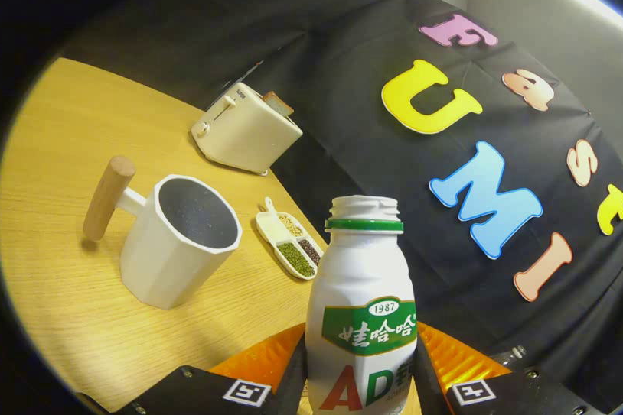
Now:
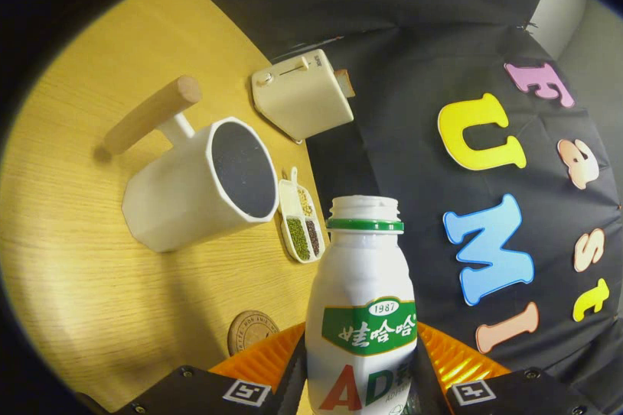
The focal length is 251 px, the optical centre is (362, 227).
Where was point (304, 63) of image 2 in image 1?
[230, 101]
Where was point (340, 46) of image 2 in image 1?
[265, 70]
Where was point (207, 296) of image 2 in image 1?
[226, 333]
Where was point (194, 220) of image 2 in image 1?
[176, 270]
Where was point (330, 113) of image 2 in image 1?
[278, 136]
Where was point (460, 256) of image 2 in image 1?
[462, 216]
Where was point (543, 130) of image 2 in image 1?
[483, 72]
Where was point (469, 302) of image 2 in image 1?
[492, 256]
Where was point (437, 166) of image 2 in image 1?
[402, 143]
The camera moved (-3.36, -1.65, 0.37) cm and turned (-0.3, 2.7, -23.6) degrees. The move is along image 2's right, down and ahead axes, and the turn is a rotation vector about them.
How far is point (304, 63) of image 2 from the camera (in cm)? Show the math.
Same point in image 1: (230, 101)
Lens distortion: too large to triangulate
Depth by eye ~ 36.9 cm
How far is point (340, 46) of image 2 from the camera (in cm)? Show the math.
Same point in image 1: (265, 70)
Lens distortion: too large to triangulate
Depth by eye ~ 75.0 cm
